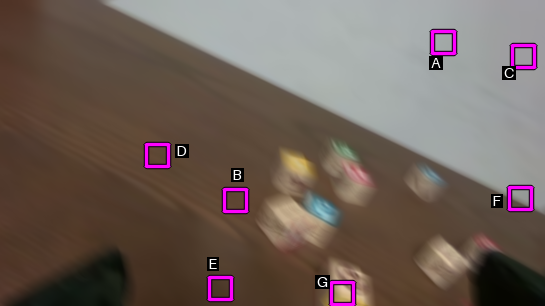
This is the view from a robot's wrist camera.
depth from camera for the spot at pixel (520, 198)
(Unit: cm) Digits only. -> 61.5
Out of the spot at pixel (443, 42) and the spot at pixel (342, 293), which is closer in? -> spot at pixel (342, 293)
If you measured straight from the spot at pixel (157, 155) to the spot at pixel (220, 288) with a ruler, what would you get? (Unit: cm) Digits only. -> 15.6
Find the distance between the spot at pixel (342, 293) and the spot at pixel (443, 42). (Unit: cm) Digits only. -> 42.5
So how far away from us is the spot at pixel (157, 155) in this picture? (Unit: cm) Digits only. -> 37.6
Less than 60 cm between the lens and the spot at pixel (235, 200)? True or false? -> True.
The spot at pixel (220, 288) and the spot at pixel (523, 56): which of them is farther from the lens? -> spot at pixel (523, 56)
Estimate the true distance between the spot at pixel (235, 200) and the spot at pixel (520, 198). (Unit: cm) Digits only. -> 53.6
